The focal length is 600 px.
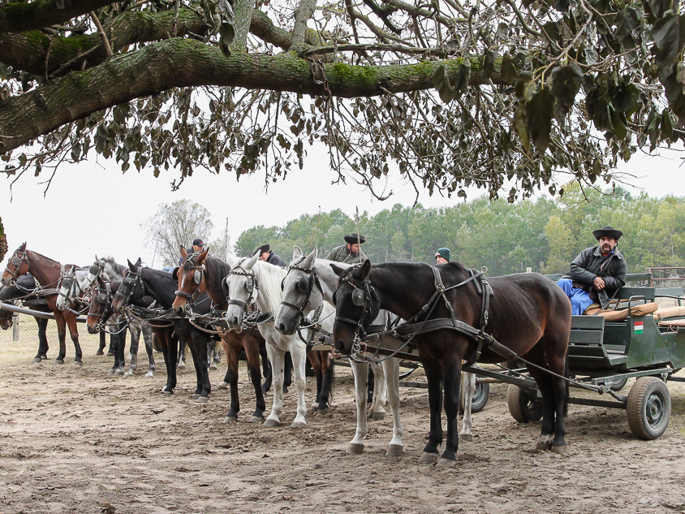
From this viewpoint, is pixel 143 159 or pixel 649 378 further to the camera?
pixel 143 159

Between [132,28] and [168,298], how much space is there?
19.3 ft

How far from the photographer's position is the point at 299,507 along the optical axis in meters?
4.39

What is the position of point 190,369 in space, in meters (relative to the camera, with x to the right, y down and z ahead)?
(-3.37, 2.48, 13.43)

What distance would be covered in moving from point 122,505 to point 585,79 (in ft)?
13.6

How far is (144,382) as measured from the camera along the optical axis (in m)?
11.5

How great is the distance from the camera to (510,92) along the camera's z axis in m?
5.41

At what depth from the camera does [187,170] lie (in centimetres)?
736

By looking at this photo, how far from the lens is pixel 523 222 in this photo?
4659 cm

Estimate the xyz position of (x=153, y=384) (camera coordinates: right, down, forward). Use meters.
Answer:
(-3.49, 2.36, 11.24)

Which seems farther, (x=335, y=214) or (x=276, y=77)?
(x=335, y=214)

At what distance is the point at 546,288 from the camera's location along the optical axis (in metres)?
5.97

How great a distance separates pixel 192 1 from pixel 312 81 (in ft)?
5.89

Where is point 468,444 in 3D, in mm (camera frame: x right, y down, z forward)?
(1319, 1958, 6281)

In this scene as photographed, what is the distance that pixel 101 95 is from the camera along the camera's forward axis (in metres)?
3.94

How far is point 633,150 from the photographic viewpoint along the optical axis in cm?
628

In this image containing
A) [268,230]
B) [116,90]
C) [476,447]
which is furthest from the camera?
[268,230]

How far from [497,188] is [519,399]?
2644mm

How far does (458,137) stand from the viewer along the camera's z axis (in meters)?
7.65

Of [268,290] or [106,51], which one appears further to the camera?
[268,290]

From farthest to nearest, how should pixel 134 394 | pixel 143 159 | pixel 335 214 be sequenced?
pixel 335 214 > pixel 134 394 > pixel 143 159

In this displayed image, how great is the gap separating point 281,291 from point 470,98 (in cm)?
320

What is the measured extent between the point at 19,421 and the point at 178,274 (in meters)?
2.83
